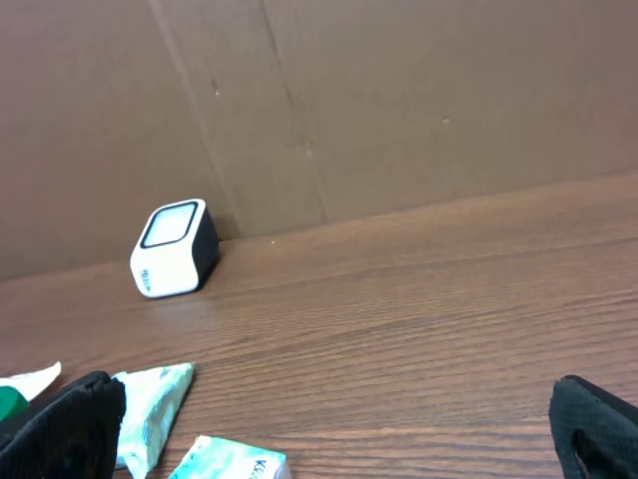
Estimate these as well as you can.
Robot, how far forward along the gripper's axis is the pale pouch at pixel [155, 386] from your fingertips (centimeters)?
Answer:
about 21 cm
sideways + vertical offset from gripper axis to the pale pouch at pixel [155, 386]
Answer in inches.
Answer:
left: 7 in, then down: 8 in
